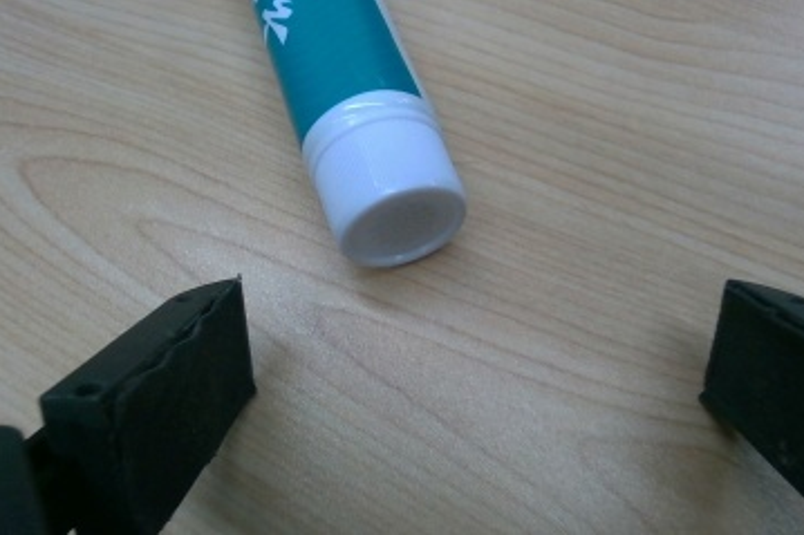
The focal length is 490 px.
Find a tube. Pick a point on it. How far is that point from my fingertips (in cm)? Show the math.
Where the fingertips would meet: at (472, 294), depth ≈ 11.2 cm
Tube: at (390, 189), depth ≈ 8.9 cm
Forward = object depth − fingertip depth = 8.9 − 11.2 = -2.3 cm
Right of the fingertips ≈ -1.7 cm
Down from the fingertips ≈ -2.1 cm
Distance = √(forward² + right² + down²) = √((-2.3)² + (-1.7)² + (-2.1)²) = 3.5 cm
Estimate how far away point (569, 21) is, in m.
0.145
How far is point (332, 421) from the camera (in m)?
0.100
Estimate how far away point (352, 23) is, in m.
0.103
